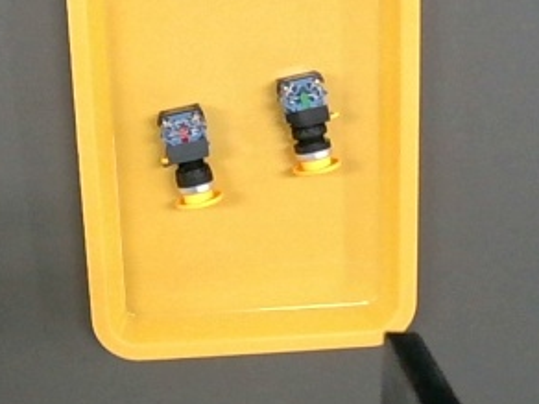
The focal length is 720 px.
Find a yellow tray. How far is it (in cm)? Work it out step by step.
Location: (301, 261)
Edge pixels: (81, 153), (416, 140)
Size in the image = sqrt((416 - 81)^2 + (153 - 140)^2) = 335 px
Actual size: about 26.1 cm
Distance = focal length * actual size / size in the image = 720 * 26.1 / 335 = 56.1 cm
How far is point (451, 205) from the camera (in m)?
0.598
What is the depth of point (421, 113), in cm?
58.3
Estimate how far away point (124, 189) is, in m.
0.582
